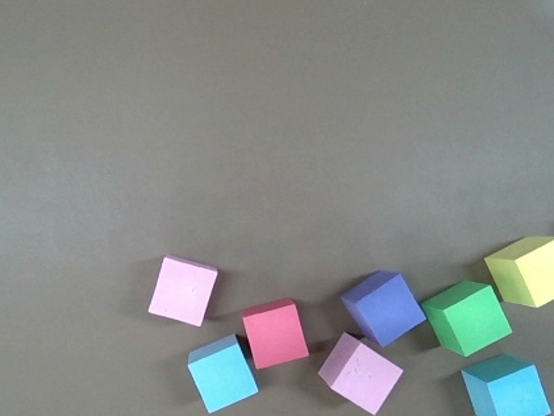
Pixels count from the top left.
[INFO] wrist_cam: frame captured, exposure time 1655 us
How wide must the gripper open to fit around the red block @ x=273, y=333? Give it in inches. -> 2.4 inches.
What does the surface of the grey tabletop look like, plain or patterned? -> Plain, with no pattern
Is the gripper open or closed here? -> The gripper isn't visible in this photo, so I can't tell.
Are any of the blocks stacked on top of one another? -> No, none of them are stacked.
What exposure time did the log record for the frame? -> 1655 us
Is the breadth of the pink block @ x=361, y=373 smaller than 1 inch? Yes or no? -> No.
